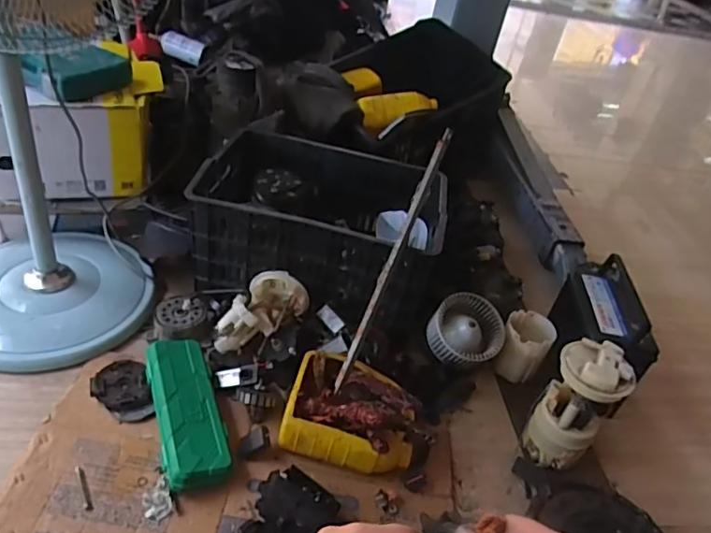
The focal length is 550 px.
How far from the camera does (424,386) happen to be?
1095 mm

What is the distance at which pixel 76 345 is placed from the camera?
1.048 m

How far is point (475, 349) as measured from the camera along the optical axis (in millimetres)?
1109

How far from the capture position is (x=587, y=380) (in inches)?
34.99

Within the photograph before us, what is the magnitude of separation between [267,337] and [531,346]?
0.541 metres

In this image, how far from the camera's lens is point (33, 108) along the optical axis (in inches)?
43.24

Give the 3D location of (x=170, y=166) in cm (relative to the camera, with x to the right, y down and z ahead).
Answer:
(-45.8, -24.7, 135.6)

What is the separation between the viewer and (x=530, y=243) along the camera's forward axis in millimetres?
1607

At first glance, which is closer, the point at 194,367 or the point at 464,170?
the point at 194,367

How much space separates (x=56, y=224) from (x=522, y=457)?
3.710ft

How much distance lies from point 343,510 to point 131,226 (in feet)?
2.788

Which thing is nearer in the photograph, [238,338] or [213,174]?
[238,338]

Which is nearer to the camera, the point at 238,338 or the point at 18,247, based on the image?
the point at 238,338

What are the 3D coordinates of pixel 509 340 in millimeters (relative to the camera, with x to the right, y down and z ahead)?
(323, 156, 1146)

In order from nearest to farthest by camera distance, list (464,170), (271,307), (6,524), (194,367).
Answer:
1. (6,524)
2. (194,367)
3. (271,307)
4. (464,170)

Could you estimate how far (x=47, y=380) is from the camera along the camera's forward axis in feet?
3.238

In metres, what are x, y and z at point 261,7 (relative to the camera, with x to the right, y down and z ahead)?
(-0.287, -0.790, 1.670)

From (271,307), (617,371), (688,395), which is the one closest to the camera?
(617,371)

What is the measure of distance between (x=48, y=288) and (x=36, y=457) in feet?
1.208

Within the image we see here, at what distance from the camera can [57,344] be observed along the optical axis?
103.6cm

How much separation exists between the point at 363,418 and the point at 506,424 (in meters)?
0.354

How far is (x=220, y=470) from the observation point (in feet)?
2.785

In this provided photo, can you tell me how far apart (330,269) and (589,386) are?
509mm
